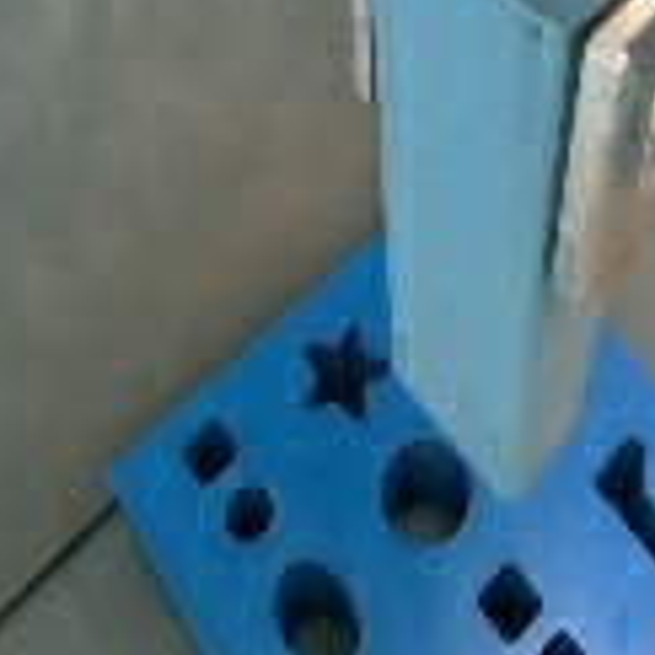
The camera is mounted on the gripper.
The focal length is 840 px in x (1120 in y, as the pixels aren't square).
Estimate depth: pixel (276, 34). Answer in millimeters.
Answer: Approx. 478 mm.
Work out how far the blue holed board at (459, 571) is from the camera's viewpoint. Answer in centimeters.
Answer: Approx. 37.3 cm.
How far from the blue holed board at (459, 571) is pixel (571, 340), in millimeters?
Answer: Approx. 229 mm.
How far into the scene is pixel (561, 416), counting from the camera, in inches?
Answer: Approx. 6.9 in.
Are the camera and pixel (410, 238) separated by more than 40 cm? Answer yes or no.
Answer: No.
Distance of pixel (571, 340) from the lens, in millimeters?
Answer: Approx. 159 mm.
